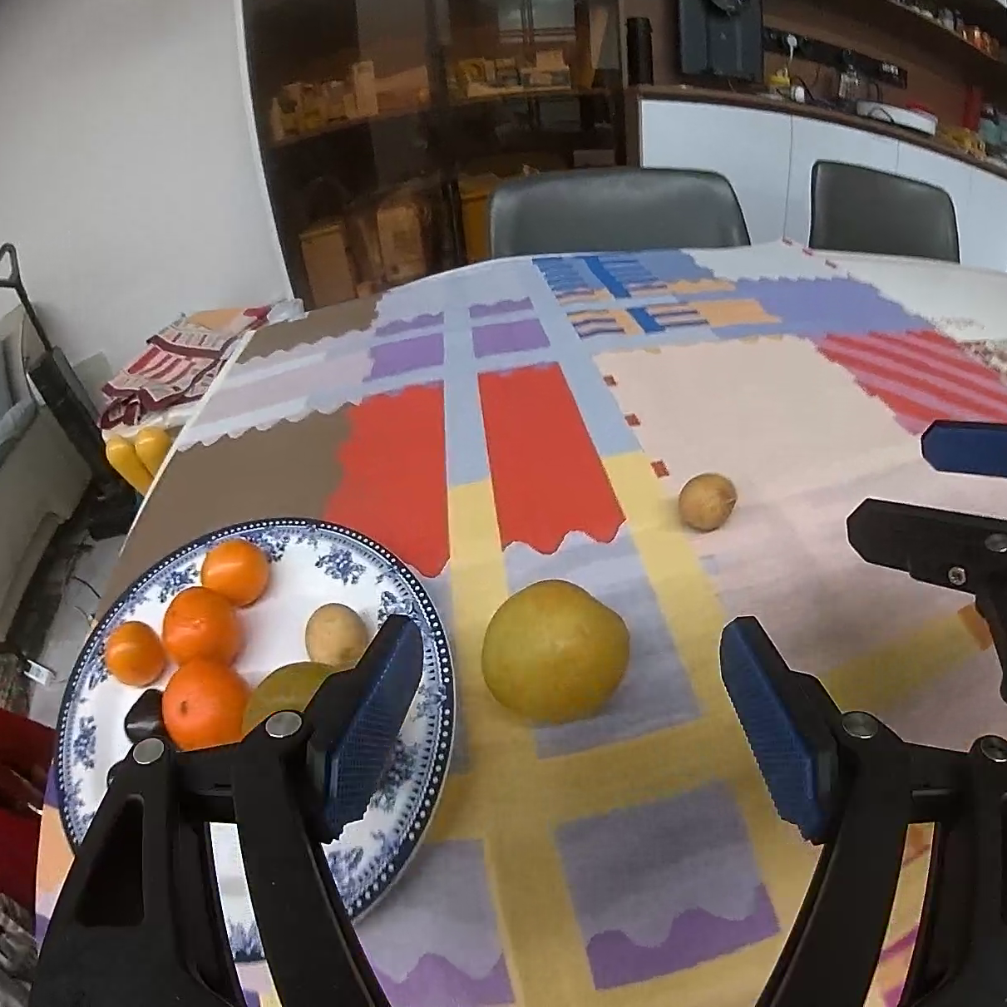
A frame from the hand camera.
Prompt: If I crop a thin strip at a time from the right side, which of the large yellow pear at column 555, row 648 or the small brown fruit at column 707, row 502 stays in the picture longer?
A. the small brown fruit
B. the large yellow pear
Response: B.

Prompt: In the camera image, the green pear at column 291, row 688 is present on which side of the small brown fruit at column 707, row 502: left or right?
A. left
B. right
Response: A.

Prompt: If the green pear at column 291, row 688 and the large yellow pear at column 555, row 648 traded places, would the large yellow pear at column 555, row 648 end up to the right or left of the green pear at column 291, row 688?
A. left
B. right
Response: A.

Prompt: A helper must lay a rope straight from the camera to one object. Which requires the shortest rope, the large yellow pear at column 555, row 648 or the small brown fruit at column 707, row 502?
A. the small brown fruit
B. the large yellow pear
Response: B.

